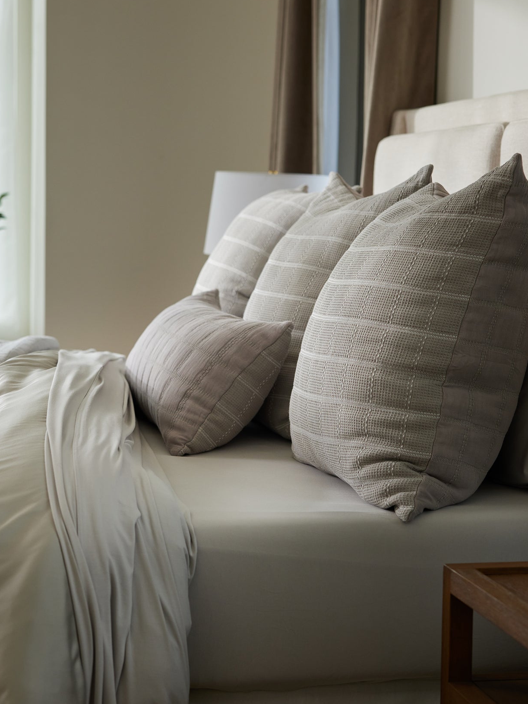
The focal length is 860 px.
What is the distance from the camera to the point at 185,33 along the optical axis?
3.90 metres

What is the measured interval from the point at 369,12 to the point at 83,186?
5.22ft

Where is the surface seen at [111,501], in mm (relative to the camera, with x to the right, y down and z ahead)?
(-219, 214, 1233)

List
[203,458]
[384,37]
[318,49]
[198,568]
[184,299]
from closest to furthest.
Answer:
[198,568] < [203,458] < [184,299] < [384,37] < [318,49]

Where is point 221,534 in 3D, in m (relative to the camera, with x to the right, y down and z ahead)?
(-0.06, 0.27, 1.26)

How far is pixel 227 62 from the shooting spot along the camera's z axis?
397 cm

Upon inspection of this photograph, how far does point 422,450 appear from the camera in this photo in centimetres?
131

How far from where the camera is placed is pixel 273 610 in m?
1.24

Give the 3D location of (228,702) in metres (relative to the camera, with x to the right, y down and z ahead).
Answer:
(-0.05, 0.51, 1.25)

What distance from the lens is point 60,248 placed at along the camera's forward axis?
12.8 feet

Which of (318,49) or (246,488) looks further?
(318,49)

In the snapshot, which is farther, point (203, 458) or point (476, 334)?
point (203, 458)

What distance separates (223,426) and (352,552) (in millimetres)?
492

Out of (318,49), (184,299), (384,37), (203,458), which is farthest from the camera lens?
(318,49)

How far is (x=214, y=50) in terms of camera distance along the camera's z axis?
156 inches

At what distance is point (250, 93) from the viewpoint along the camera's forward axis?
400 centimetres

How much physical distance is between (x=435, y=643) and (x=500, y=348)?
1.49 feet

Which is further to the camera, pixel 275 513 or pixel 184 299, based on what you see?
pixel 184 299

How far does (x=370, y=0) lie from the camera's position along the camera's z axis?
9.55ft

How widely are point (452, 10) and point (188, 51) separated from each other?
64.3 inches

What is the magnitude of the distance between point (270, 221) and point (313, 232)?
44 centimetres

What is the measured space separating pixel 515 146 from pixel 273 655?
4.00 feet

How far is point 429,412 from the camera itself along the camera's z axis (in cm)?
131
